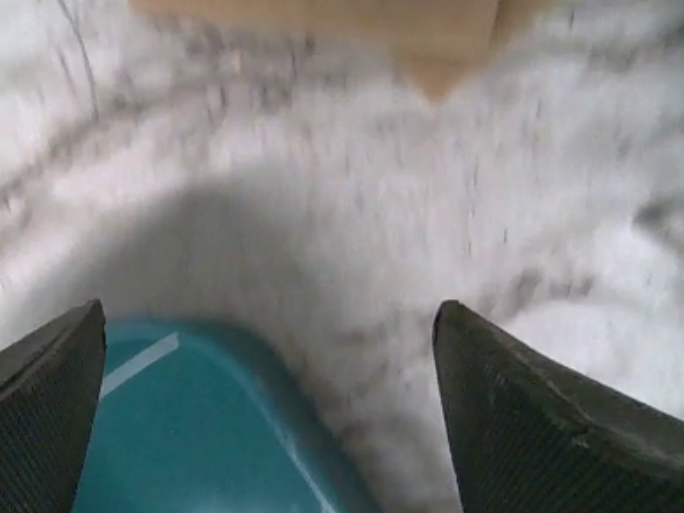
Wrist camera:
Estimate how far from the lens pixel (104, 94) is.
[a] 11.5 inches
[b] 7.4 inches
a

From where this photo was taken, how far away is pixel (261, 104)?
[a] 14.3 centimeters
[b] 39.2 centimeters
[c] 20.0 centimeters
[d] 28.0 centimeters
d

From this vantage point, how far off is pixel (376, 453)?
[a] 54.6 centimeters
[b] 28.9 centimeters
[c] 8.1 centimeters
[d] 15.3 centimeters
b

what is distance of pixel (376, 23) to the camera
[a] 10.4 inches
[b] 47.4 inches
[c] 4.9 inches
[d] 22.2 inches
a

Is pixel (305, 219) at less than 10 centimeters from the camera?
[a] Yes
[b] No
b

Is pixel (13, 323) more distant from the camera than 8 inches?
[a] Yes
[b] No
a

